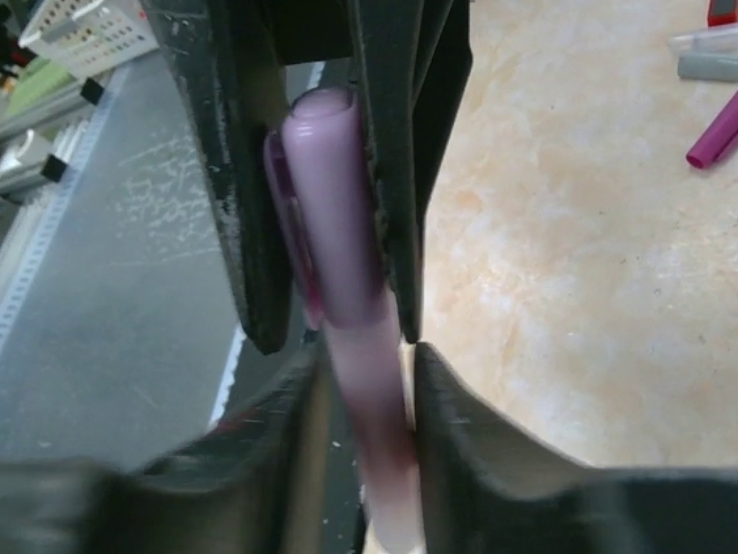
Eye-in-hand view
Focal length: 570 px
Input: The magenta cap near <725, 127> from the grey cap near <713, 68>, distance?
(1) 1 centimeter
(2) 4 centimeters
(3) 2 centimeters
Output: (2)
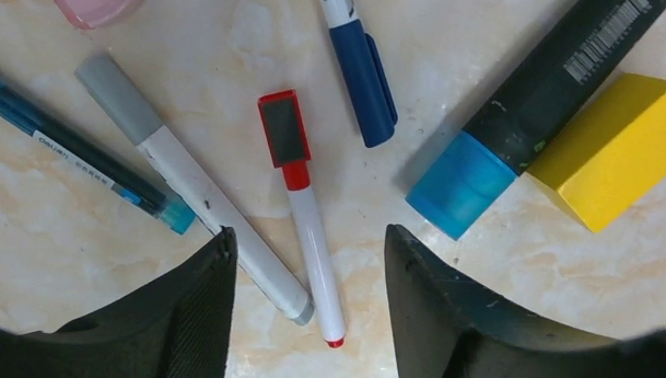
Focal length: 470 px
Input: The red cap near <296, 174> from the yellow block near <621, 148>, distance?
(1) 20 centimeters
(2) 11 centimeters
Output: (2)
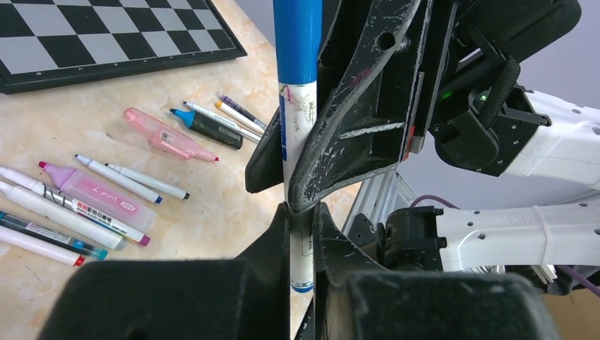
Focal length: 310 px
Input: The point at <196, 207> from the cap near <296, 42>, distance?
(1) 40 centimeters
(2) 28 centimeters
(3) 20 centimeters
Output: (2)
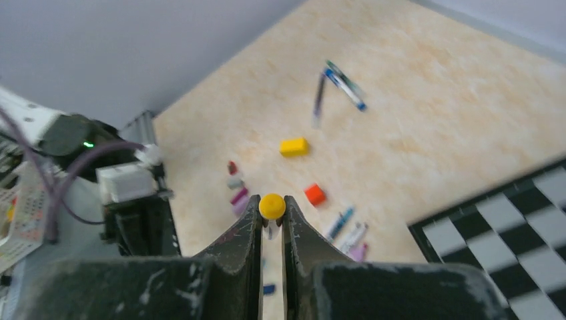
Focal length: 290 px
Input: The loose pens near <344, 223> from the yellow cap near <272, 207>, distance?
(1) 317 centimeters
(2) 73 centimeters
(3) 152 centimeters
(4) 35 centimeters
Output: (4)
